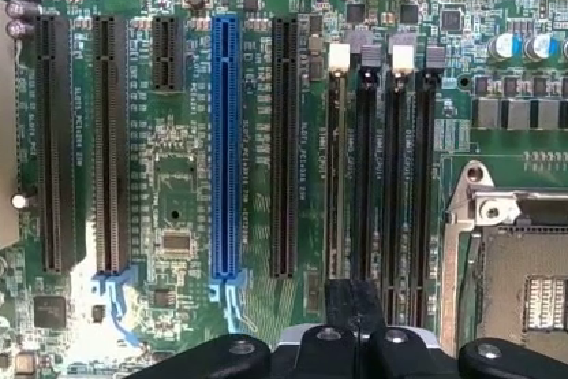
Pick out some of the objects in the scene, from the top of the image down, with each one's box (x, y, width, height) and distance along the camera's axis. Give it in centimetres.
- black expansion slot: [93, 15, 37, 260], 18.0 cm
- blue expansion slot: [210, 15, 32, 265], 18.5 cm
- black expansion slot: [34, 15, 44, 259], 18.1 cm
- black expansion slot: [270, 16, 29, 262], 18.7 cm
- black expansion slot: [152, 16, 34, 76], 18.2 cm
- silver capacitor: [487, 33, 33, 29], 17.9 cm
- silver capacitor: [523, 33, 31, 29], 17.8 cm
- black memory slot: [351, 68, 27, 212], 18.4 cm
- black memory slot: [410, 71, 31, 256], 17.6 cm
- black expansion slot: [381, 71, 26, 253], 18.9 cm
- black expansion slot: [325, 74, 23, 205], 18.4 cm

